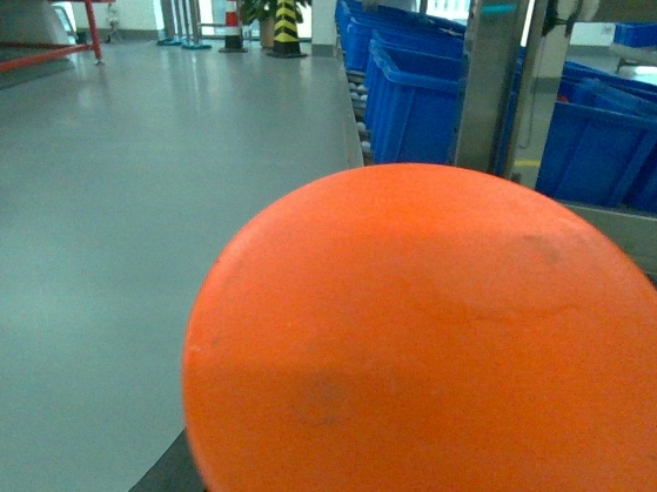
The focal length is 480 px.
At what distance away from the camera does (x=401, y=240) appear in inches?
3.03

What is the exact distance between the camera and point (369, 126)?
1003 millimetres

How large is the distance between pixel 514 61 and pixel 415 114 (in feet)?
0.59

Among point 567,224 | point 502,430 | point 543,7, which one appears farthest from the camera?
point 543,7

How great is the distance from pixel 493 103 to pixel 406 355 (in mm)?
655

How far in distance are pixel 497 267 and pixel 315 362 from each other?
0.105ft

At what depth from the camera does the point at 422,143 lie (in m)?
0.79

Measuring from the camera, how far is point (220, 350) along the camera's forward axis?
2.67 inches

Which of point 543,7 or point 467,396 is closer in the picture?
point 467,396

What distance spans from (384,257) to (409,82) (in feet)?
2.33

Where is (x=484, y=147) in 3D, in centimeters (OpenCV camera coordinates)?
(22.3, -14.1, 67.9)

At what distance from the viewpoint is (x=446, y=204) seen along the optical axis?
0.276ft

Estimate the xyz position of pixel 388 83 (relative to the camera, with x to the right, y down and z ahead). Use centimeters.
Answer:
(9.8, -26.4, 78.0)

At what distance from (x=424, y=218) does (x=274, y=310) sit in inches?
1.19

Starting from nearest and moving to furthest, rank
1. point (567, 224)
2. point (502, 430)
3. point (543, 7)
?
1. point (502, 430)
2. point (567, 224)
3. point (543, 7)

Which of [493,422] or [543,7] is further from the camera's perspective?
[543,7]

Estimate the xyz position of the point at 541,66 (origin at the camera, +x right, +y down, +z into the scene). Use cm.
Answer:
(25.7, -21.8, 57.5)

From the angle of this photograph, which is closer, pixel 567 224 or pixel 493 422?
pixel 493 422

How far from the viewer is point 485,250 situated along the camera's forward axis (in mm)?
76

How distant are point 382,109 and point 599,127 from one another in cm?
35.4

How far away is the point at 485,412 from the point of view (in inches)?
2.40

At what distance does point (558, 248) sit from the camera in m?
0.08

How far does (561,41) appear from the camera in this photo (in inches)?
22.06
